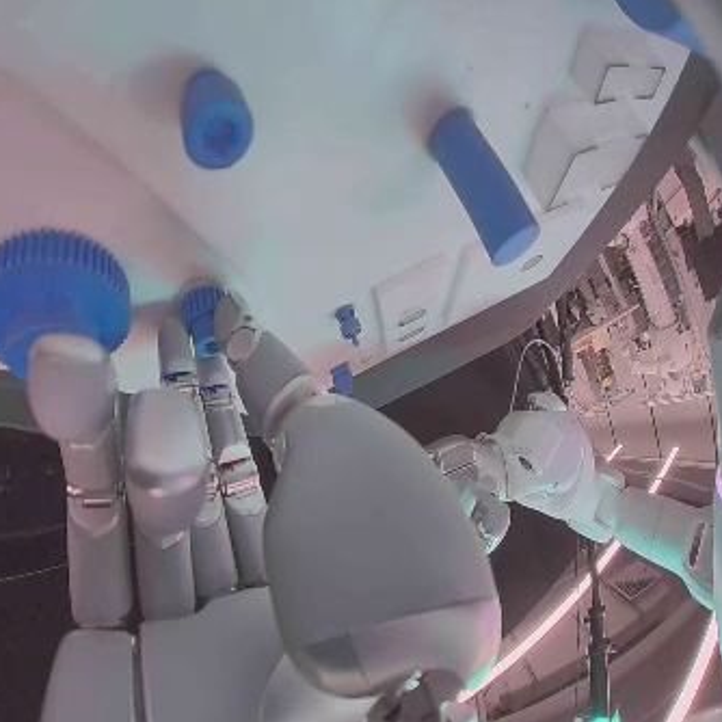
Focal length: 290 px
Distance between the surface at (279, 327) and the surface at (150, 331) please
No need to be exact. 3 in
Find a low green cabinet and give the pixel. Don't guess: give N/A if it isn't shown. N/A
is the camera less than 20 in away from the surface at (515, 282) yes
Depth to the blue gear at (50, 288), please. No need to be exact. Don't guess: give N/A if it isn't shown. 2 in
